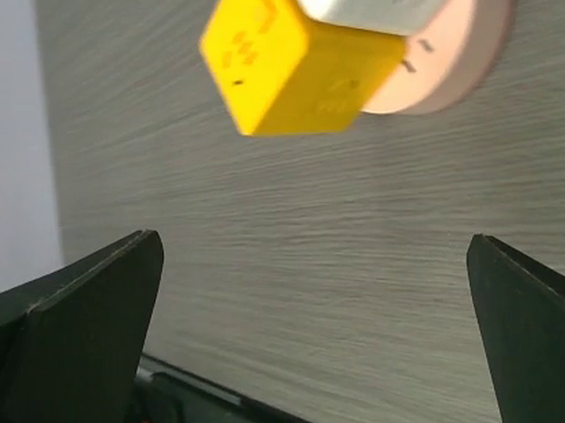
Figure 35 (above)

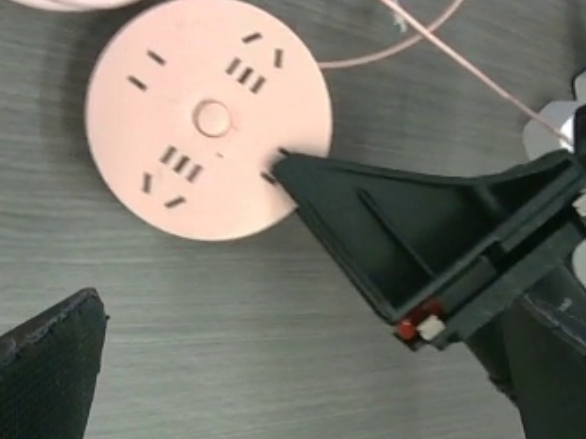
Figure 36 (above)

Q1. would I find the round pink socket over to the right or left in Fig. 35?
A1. Right.

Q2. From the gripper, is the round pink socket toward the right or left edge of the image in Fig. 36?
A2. Left.

